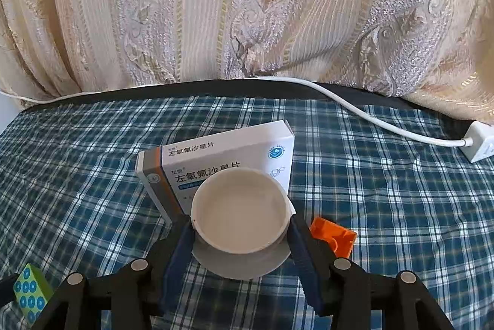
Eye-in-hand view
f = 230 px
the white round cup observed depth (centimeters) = 12
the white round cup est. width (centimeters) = 5
